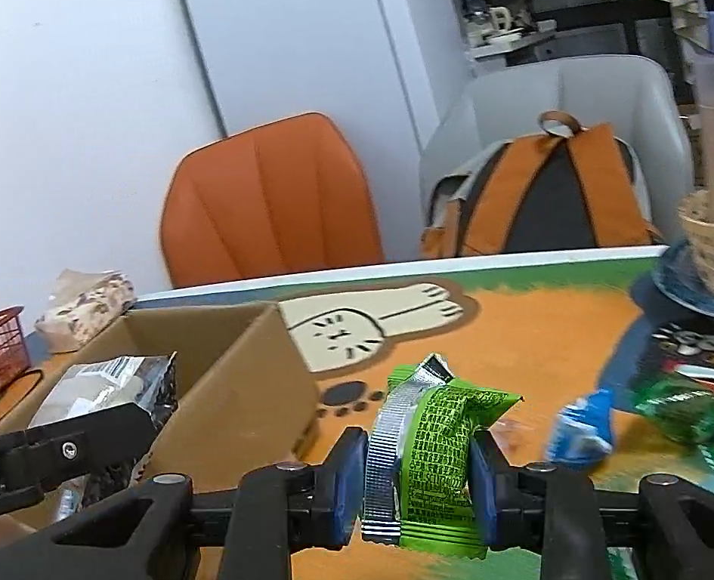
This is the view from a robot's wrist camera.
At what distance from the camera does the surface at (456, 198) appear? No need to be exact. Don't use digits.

thirty-five inches

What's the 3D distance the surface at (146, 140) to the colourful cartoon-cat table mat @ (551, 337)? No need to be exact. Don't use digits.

forty-two inches

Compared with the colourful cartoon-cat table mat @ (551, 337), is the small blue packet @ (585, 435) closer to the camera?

yes

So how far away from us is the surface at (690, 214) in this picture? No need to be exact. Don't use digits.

fourteen inches

